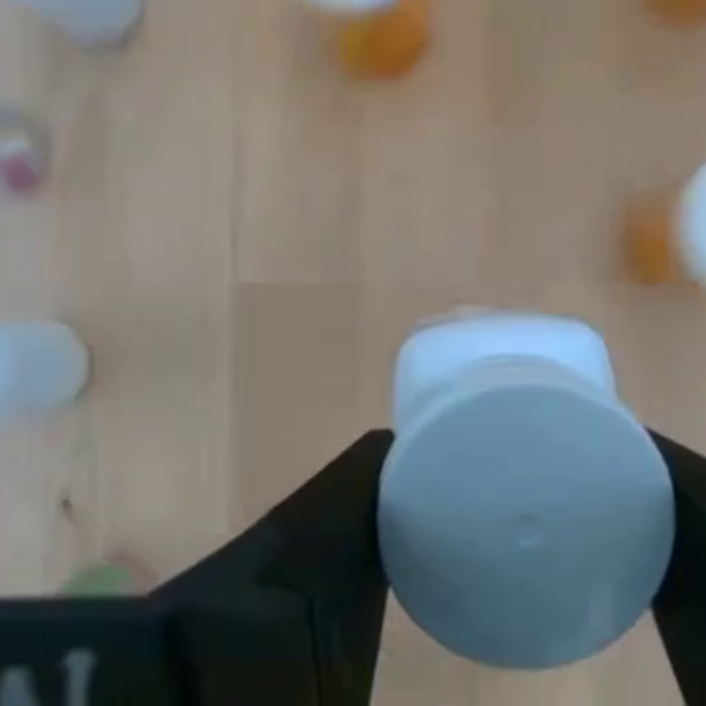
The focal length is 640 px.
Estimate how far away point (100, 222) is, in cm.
23.2
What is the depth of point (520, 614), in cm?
8.1
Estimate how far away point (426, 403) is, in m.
0.085
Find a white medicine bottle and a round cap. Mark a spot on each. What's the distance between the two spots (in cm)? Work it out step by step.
White medicine bottle: at (526, 520), depth ~ 8.0 cm
Round cap: at (408, 520), depth ~ 8.0 cm
Offset in the image plane ~ 1.5 cm
Depth offset = 8.0 - 8.0 = 0.0 cm
Straight-line distance = sqrt(offset in the image plane**2 + depth offset**2) = sqrt(1.5**2 + 0.0**2) = 1.5 cm
